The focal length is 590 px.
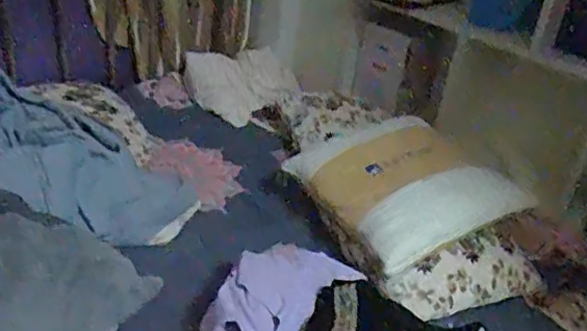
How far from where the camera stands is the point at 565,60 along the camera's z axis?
1.323m

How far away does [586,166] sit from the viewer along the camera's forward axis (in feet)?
4.255

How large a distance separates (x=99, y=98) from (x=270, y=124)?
42.9 centimetres

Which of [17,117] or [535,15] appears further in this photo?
[535,15]

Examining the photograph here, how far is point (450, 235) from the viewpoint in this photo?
1.022m

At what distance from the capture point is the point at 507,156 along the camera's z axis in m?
1.387

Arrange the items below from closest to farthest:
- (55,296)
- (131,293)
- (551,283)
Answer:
(55,296) < (131,293) < (551,283)

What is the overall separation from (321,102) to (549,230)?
0.613 meters

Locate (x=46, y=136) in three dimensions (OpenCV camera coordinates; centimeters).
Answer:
(-49.3, -5.7, 116.9)

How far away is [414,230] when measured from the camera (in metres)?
0.998

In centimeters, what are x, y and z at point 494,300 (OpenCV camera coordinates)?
(35.1, 23.5, 102.3)

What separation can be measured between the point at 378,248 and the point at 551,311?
1.107ft

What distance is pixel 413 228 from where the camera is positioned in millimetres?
998

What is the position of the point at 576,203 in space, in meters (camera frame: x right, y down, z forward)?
(0.630, 0.085, 1.308)

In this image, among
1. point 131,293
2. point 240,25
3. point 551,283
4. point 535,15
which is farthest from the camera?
point 240,25

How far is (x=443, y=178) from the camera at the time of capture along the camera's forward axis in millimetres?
1028

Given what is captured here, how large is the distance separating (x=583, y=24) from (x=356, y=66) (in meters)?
0.612

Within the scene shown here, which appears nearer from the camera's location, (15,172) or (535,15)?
(15,172)

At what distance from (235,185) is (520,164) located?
66.2 centimetres

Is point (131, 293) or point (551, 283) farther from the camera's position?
point (551, 283)

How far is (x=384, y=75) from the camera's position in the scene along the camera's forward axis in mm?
1759

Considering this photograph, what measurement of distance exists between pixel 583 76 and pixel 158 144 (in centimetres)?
99.0

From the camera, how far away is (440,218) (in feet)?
3.293
